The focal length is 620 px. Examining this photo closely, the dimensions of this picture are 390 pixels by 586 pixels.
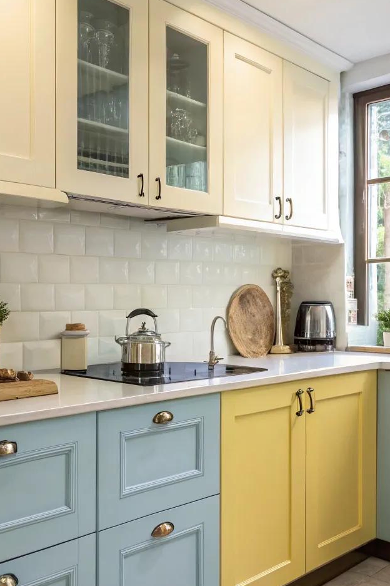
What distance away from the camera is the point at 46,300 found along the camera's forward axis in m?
2.34

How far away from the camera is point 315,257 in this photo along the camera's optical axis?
3.53m

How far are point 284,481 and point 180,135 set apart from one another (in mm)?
1383

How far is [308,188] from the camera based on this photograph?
3109 mm

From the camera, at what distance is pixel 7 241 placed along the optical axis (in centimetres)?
222

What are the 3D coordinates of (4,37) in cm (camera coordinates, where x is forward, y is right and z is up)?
(186, -57, 77)

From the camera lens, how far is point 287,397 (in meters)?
2.33

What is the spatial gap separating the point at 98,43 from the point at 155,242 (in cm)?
91

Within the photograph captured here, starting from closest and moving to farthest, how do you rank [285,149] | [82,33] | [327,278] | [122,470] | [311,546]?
[122,470]
[82,33]
[311,546]
[285,149]
[327,278]

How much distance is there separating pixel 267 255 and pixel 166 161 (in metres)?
1.19

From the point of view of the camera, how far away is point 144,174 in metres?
2.28

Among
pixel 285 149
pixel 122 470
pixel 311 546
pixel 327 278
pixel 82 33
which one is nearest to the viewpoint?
pixel 122 470

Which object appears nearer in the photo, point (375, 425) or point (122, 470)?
point (122, 470)

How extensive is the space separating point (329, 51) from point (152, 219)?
1376mm

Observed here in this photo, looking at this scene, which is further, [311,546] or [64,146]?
[311,546]

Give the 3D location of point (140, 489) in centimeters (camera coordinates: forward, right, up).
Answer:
(179, -16, -57)

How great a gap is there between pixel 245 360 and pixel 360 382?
0.53 meters

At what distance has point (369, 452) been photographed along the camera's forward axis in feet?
9.20

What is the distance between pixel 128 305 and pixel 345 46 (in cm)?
177

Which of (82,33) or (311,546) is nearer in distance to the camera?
(82,33)

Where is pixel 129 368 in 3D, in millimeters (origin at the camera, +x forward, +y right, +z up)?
(2204, -235, -268)

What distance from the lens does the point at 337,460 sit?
2610 mm

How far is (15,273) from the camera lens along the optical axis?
7.35 ft
